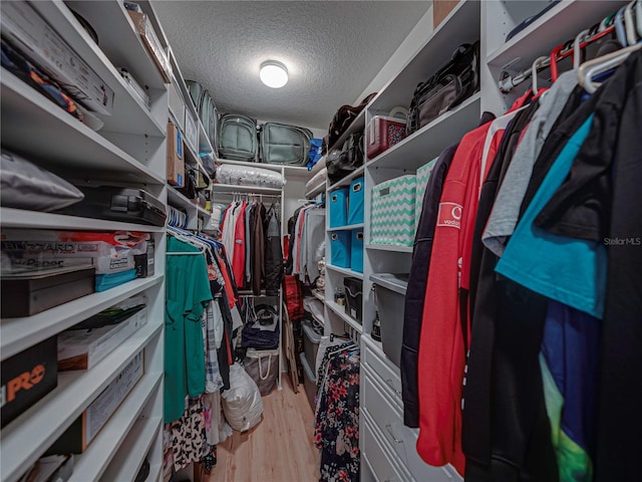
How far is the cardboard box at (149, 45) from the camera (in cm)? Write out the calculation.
Opposite edges: (136, 10), (170, 82)
Physical span ≈ 26.9 cm
Span in the image = sqrt((170 - 136)^2 + (82 - 10)^2) = 80 px
Focal length ≈ 240 px
Distance = focal length * physical span / span in the image = 240 * 26.9 / 80 = 80.7 cm
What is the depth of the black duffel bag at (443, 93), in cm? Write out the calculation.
Opposite edges: (477, 40), (407, 134)
Physical span ≈ 38.9 cm
Span in the image = sqrt((477 - 407)^2 + (134 - 40)^2) = 117 px
Distance = focal length * physical span / span in the image = 240 * 38.9 / 117 = 79.8 cm
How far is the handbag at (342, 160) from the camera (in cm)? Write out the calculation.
Opposite edges: (361, 132), (332, 183)
Physical span ≈ 36.2 cm
Span in the image = sqrt((361 - 332)^2 + (183 - 132)^2) = 59 px
Distance = focal length * physical span / span in the image = 240 * 36.2 / 59 = 147.3 cm
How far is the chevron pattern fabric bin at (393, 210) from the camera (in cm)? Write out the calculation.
Opposite edges: (400, 176), (397, 246)
Physical span ≈ 29.2 cm
Span in the image = sqrt((400 - 397)^2 + (246 - 176)^2) = 70 px
Distance = focal length * physical span / span in the image = 240 * 29.2 / 70 = 100.1 cm
